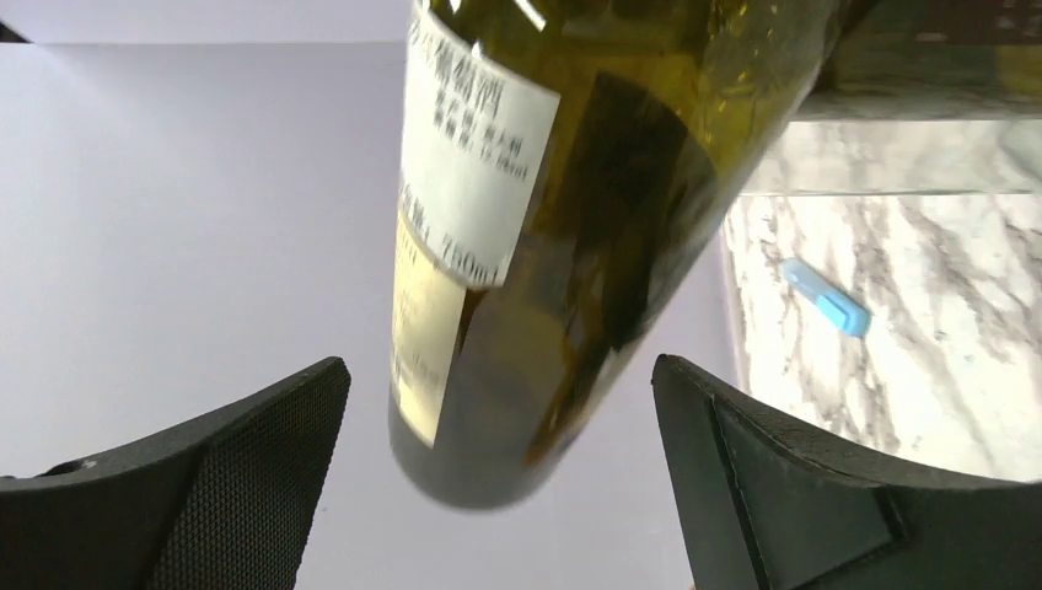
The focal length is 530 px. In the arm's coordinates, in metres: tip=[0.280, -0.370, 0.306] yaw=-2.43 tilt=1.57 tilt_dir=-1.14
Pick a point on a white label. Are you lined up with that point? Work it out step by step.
White label: pixel (479, 111)
Where the gripper would land if lowered vertically: (500, 369)
Error right in the picture ≈ 0.078 m, ignoring height (the point only appears left of the landing spot because of the viewpoint)
Error up in the picture ≈ -0.030 m, ignoring height (the point only appears above the landing spot because of the viewpoint)
Picture right, in the arm's axes = (cos(yaw), sin(yaw)) = (cos(-2.43), sin(-2.43)) = (-0.757, -0.653)
Picture up, in the arm's axes = (-sin(yaw), cos(yaw)) = (0.653, -0.757)
Move = error right × picture right + error up × picture up = 0.078 × (-0.757, -0.653) + (-0.030) × (0.653, -0.757) = (-0.079, -0.028) m
Goal = tip + move = (0.280, -0.370) + (-0.079, -0.028) = (0.201, -0.398) m
Distance to move = √((-0.079)² + (-0.028)²) = 0.084 m
Lined up (within 0.02 m)? 0.084 ≥ 0.02, so no
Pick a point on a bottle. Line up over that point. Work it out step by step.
Bottle: pixel (599, 110)
Where the gripper would land if lowered vertically: (500, 369)
Error right in the picture ≈ 0.079 m
Error up in the picture ≈ -0.032 m, ignoring height (the point only appears above the landing spot because of the viewpoint)
Picture right, in the arm's axes = (cos(yaw), sin(yaw)) = (cos(-2.43), sin(-2.43)) = (-0.757, -0.653)
Picture up, in the arm's axes = (-sin(yaw), cos(yaw)) = (0.653, -0.757)
Move = error right × picture right + error up × picture up = 0.079 × (-0.757, -0.653) + (-0.032) × (0.653, -0.757) = (-0.081, -0.027) m
Goal = tip + move = (0.280, -0.370) + (-0.081, -0.027) = (0.199, -0.397) m
Distance to move = √((-0.081)² + (-0.027)²) = 0.085 m
Lined up before the move (within 0.02 m)? 0.085 ≥ 0.02, so no
